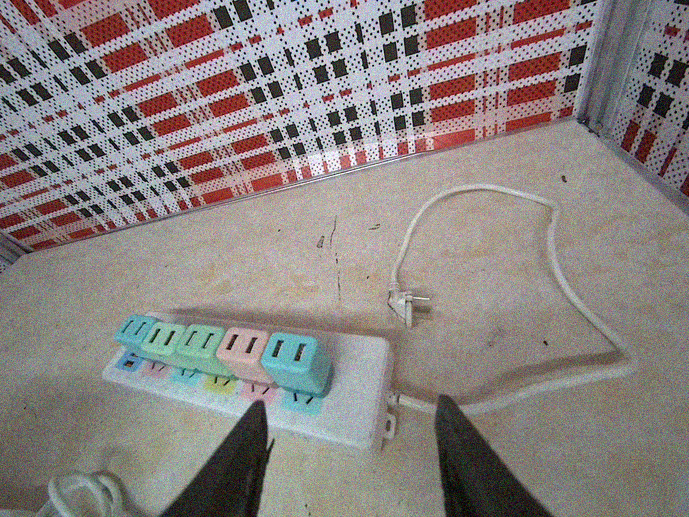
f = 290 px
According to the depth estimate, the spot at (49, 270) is 57.1 centimeters from the camera.
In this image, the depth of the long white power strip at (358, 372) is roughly 22.9 centimeters.
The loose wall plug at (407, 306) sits 25.7 centimeters from the camera.
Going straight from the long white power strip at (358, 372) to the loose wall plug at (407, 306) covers 6.8 centimeters.
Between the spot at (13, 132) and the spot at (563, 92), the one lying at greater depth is the spot at (13, 132).
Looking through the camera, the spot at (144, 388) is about 28.4 centimeters away.
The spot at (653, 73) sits 34.7 centimeters from the camera.
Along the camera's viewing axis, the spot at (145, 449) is 27.4 centimeters out.
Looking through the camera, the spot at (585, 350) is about 22.1 centimeters away.
